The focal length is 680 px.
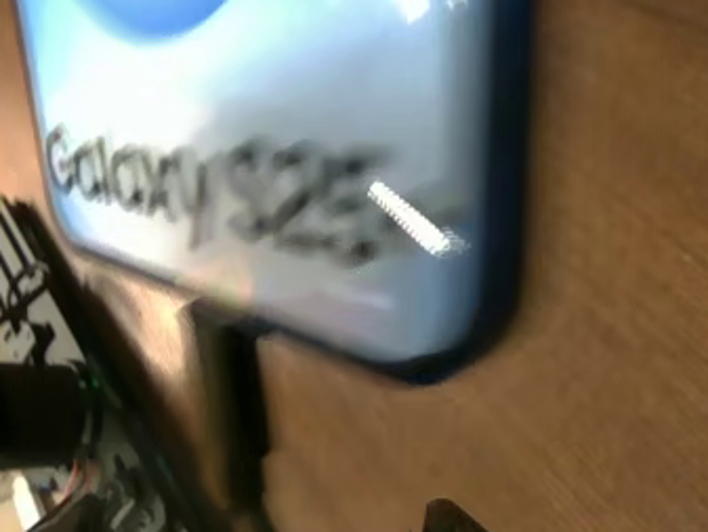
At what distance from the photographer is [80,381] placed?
392mm

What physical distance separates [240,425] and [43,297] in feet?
0.57

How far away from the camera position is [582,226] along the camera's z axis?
290 mm

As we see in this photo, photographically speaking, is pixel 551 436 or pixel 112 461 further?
pixel 112 461

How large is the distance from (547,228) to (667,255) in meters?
0.05

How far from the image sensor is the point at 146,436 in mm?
388

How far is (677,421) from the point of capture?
261 mm

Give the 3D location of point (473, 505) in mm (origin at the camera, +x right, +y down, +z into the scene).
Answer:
(50, 101, 294)

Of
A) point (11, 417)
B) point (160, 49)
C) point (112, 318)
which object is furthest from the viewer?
point (112, 318)

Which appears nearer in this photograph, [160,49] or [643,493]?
[160,49]

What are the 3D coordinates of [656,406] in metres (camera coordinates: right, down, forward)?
(0.110, 0.052, 0.265)

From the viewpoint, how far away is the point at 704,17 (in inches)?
10.96

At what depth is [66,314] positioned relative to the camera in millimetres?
425

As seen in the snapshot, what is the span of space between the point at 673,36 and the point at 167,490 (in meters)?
0.32

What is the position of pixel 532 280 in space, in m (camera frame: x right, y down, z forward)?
(0.073, 0.006, 0.296)

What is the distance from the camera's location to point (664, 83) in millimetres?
282

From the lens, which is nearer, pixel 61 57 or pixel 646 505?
pixel 61 57

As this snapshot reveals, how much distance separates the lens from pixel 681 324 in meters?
0.27

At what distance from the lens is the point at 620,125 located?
0.29 m

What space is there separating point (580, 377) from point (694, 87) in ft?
0.39

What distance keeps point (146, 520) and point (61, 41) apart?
33.3cm

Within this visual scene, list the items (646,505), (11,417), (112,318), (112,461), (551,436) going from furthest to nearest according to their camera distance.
(112,318), (112,461), (11,417), (551,436), (646,505)
